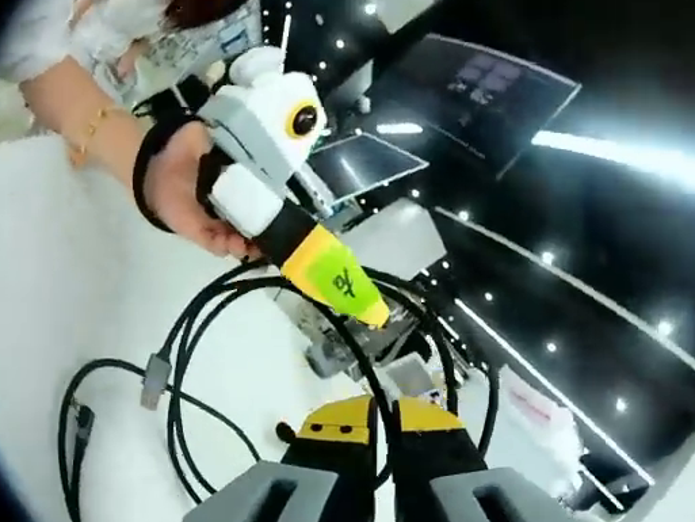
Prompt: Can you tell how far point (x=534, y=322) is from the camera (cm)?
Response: 380 centimeters

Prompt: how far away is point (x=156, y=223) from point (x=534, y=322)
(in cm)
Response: 487 centimeters

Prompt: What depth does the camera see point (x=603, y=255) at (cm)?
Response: 201 centimeters

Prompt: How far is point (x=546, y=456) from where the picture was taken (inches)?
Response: 15 inches

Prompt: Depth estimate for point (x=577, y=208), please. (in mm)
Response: 2117 millimeters

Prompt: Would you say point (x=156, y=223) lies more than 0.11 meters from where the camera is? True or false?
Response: true

